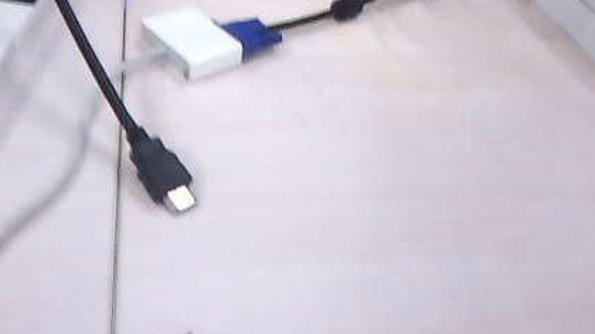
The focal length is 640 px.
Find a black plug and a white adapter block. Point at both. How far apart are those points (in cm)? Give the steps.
Black plug: pixel (163, 173), depth ≈ 29.6 cm
White adapter block: pixel (197, 43), depth ≈ 39.1 cm
Difference in the image plane ≈ 7.0 cm
Depth difference = 39.1 - 29.6 = 9.5 cm
Distance = √(difference in the image plane² + depth difference²) = √(7.0² + 9.5²) = 11.8 cm
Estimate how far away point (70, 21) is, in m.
0.330
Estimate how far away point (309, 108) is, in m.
0.372
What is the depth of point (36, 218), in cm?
28.4
